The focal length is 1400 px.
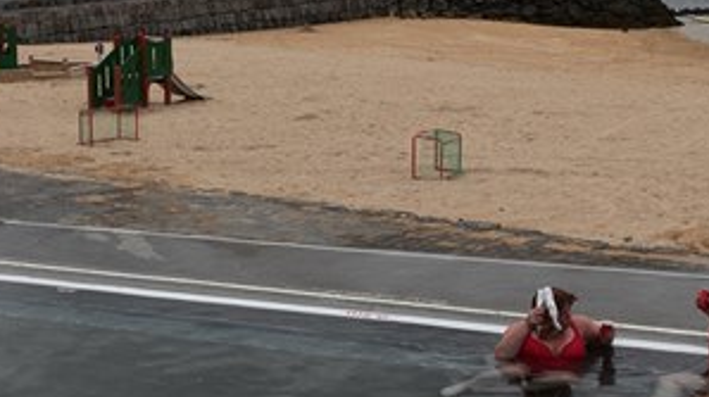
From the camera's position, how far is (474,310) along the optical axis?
11.4 m

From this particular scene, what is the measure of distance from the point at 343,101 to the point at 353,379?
1669 cm

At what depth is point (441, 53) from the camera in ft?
138

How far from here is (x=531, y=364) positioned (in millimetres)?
9952

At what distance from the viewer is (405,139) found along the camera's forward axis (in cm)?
2160

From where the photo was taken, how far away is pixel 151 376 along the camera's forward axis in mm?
9624

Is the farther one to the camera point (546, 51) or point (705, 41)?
point (705, 41)

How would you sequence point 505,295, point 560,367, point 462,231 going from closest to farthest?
point 560,367 < point 505,295 < point 462,231

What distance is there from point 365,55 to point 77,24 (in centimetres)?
980

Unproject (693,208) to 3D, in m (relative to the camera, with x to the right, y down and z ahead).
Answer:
(3.80, 0.10, 16.22)

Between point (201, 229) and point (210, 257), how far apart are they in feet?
4.69

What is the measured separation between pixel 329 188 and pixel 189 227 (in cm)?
323

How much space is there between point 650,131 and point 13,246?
12393 mm

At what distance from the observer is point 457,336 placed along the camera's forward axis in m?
10.7

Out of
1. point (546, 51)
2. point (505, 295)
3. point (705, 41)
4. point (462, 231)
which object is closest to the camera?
point (505, 295)

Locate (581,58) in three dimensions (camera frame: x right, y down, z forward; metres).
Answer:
(6.85, -4.27, 43.12)

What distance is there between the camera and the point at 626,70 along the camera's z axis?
37174 mm

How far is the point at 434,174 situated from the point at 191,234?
5.06 metres

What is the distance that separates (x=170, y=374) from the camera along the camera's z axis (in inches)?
382

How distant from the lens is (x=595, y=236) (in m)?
14.5

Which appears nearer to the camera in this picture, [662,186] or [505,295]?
[505,295]

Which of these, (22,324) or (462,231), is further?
(462,231)

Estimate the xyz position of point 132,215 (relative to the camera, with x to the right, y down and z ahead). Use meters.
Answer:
(-2.41, 0.18, 15.03)
